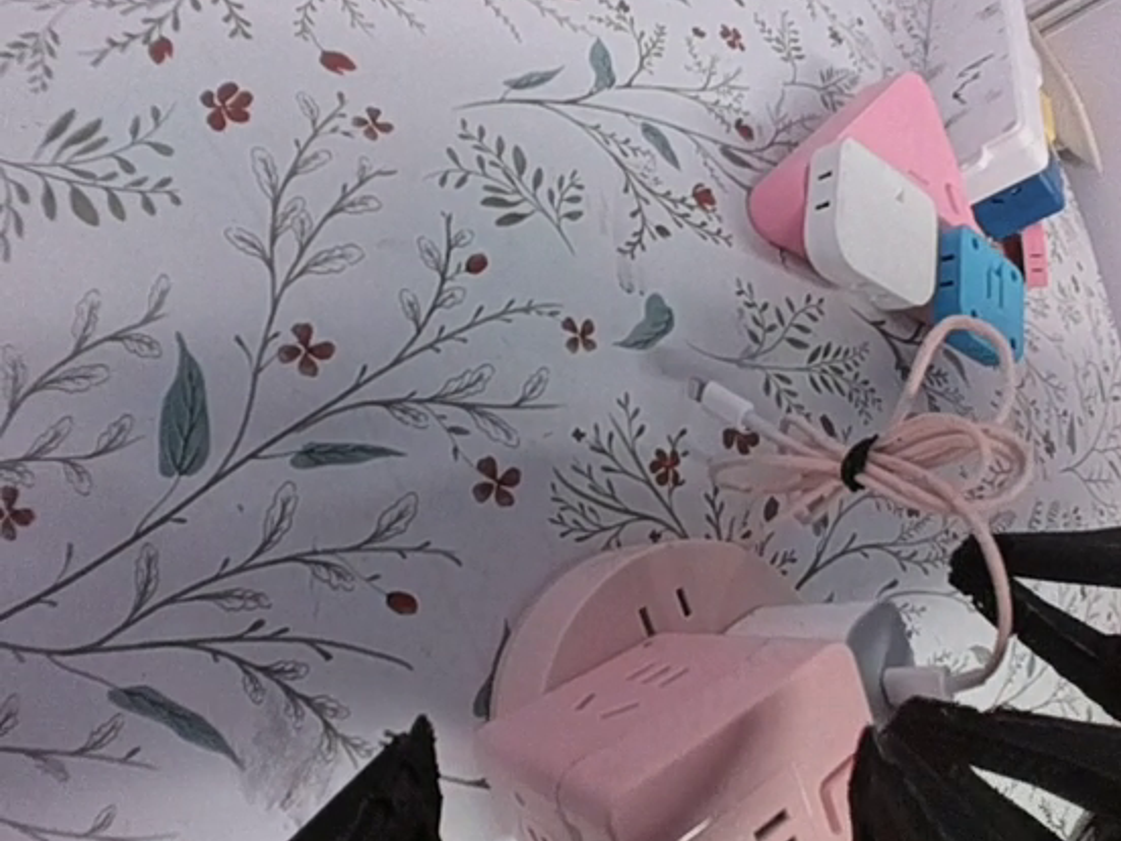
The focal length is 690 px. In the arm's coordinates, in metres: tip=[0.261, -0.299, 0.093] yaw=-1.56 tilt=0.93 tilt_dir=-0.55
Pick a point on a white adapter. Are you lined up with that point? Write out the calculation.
White adapter: at (868, 216)
Going straight down, the gripper lands at: (628, 765)
Gap right in the image ≈ 0.127 m
Gap up in the image ≈ 0.164 m
Image right, in the arm's axes = (cos(yaw), sin(yaw)) = (cos(-1.56), sin(-1.56)) = (0.011, -1.000)
Image up, in the arm's axes = (-sin(yaw), cos(yaw)) = (1.000, 0.011)
Move = gap right × image right + gap up × image up = 0.127 × (0.011, -1.000) + 0.164 × (1.000, 0.011) = (0.165, -0.125) m
Target = tip + move = (0.261, -0.299) + (0.165, -0.125) = (0.426, -0.424) m
Length of the move = √(0.165² + (-0.125)²) = 0.207 m
Lined up (within 0.02 m)? 0.207 ≥ 0.02, so no
